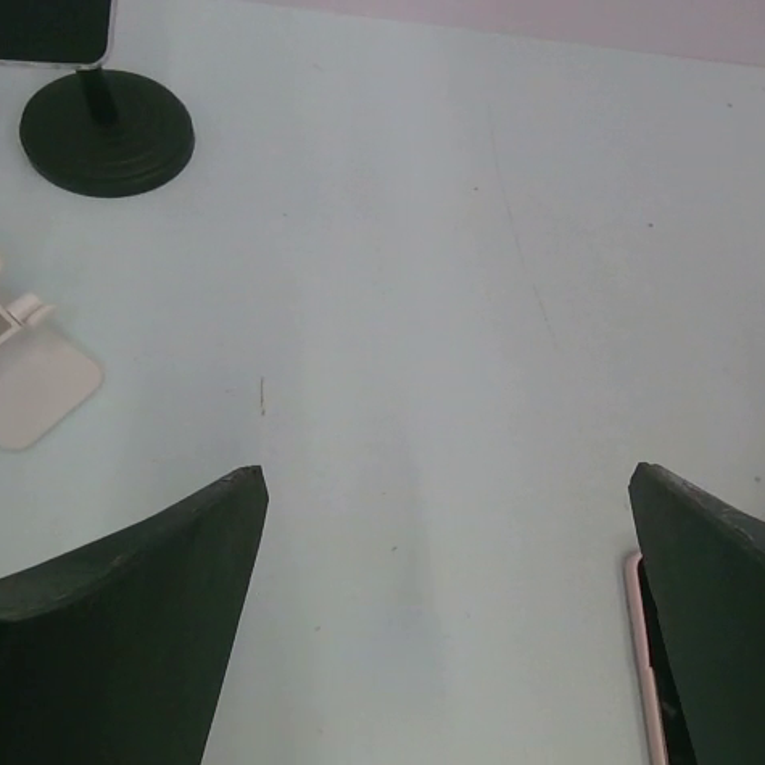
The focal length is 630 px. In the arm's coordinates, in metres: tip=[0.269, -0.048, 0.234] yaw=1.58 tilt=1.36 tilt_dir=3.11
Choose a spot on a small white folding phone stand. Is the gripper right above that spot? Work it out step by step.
Small white folding phone stand: pixel (10, 374)
Where the gripper would land: (374, 610)
Error right in the image ≈ -0.222 m
Error up in the image ≈ 0.126 m
Image right, in the arm's axes = (cos(yaw), sin(yaw)) = (cos(1.58), sin(1.58)) = (-0.009, 1.000)
Image up, in the arm's axes = (-sin(yaw), cos(yaw)) = (-1.000, -0.009)
Move = error right · image right + error up · image up = -0.222 · (-0.009, 1.000) + 0.126 · (-1.000, -0.009) = (-0.124, -0.223) m
Target = tip + move = (0.269, -0.048) + (-0.124, -0.223) = (0.145, -0.271) m
Distance to move = √((-0.124)² + (-0.223)²) = 0.255 m
Lined up (within 0.02 m)? 0.255 ≥ 0.02, so no
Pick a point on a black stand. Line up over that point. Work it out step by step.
Black stand: pixel (107, 136)
Where the gripper would land: (374, 610)
Error right in the image ≈ -0.207 m
Error up in the image ≈ 0.311 m
Image right, in the arm's axes = (cos(yaw), sin(yaw)) = (cos(1.58), sin(1.58)) = (-0.009, 1.000)
Image up, in the arm's axes = (-sin(yaw), cos(yaw)) = (-1.000, -0.009)
Move = error right · image right + error up · image up = -0.207 · (-0.009, 1.000) + 0.311 · (-1.000, -0.009) = (-0.309, -0.210) m
Target = tip + move = (0.269, -0.048) + (-0.309, -0.210) = (-0.040, -0.258) m
Distance to move = √((-0.309)² + (-0.210)²) = 0.374 m
Lined up before moving (within 0.02 m)? 0.374 ≥ 0.02, so no
